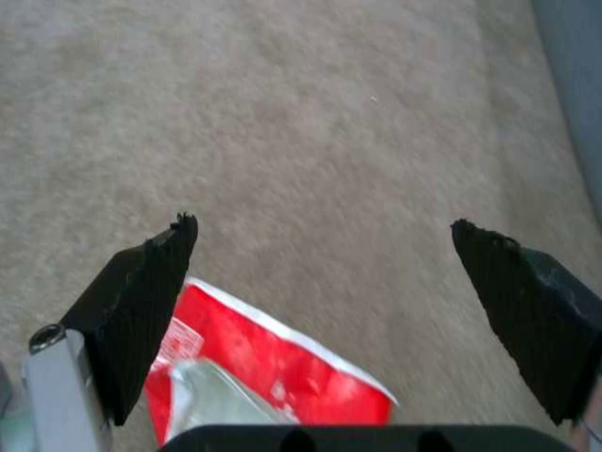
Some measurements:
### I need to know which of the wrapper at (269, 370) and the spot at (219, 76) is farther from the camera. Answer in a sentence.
That's the spot at (219, 76).

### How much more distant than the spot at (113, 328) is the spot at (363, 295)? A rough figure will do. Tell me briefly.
Estimated 7 inches.

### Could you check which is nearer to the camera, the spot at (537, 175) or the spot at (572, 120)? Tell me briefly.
Going with the spot at (537, 175).

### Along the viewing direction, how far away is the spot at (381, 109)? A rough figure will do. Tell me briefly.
Close to 15 inches.

